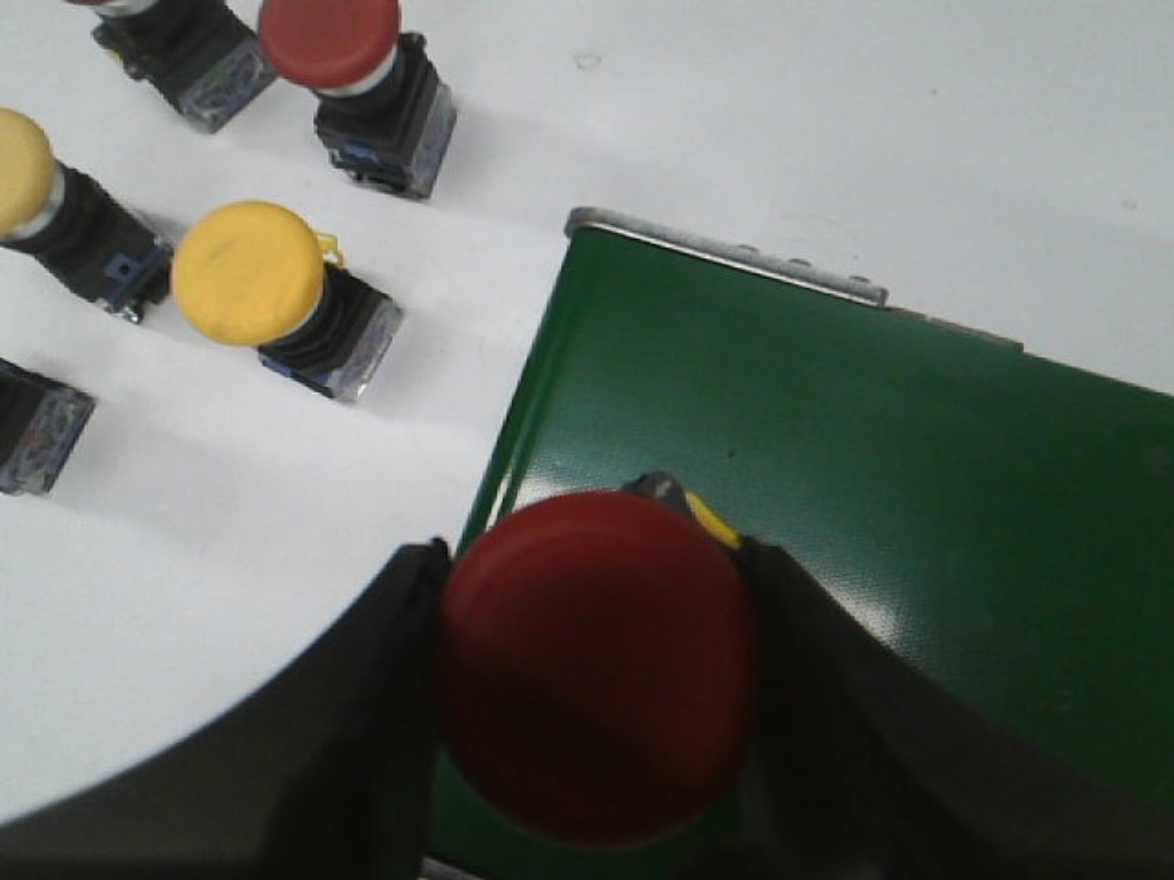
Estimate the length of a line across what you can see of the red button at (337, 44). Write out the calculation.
Real size ≈ 3.4 cm
Edge pixels: (263, 44), (393, 44)
Apparent size = 393 - 263 = 130 px
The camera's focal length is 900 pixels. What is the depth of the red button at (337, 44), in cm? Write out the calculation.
Distance = focal length × real size / apparent size = 900 × 3.4 / 130 = 23.5 cm
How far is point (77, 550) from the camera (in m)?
0.292
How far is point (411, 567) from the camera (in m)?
0.112
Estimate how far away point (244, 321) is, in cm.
22.4
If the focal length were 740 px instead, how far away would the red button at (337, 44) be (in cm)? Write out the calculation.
Distance = focal length × real size / apparent size = 740 × 3.4 / 130 = 19.4 cm
